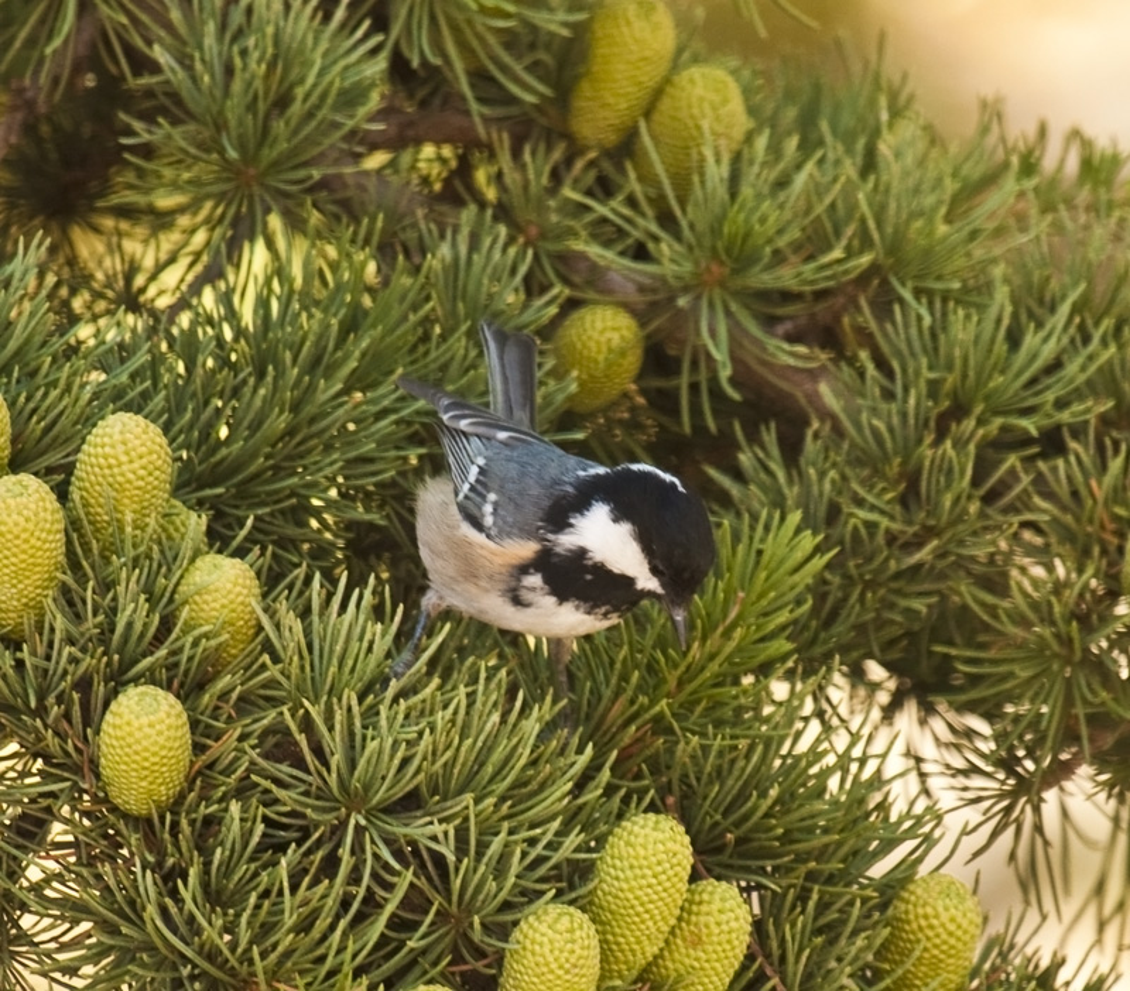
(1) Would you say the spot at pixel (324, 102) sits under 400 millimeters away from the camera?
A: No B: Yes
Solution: A
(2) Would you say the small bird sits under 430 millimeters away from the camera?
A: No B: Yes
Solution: A
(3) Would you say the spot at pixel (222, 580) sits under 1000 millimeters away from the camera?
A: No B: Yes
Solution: B
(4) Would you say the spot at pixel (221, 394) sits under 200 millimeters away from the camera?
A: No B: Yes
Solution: A
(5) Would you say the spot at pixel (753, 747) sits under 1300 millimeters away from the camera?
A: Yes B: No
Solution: A
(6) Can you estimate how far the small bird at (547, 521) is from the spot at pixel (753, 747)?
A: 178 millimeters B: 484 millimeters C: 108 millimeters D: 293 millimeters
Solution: A
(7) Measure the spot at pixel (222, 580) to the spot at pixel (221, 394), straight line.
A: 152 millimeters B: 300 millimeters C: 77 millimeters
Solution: C
